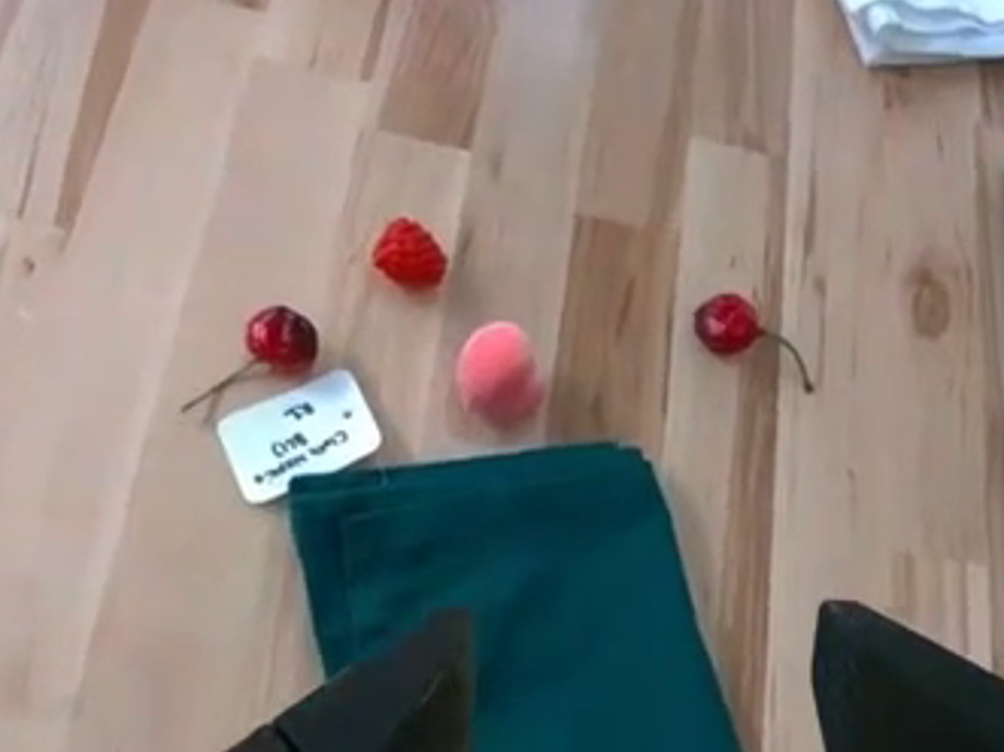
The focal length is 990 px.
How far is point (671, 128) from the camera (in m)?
0.41
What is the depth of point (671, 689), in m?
0.33
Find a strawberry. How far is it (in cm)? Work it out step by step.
Location: (407, 253)
Edges: (377, 235), (444, 276)
Span in pixels = √((444 - 377)² + (276 - 235)²) = 79 px
Actual span ≈ 2.8 cm
Distance from the camera = focal length · actual span / span in pixels = 990 · 2.8 / 79 = 35.1 cm
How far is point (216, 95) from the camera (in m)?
0.38
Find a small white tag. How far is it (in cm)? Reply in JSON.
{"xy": [298, 432], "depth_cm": 34.0}
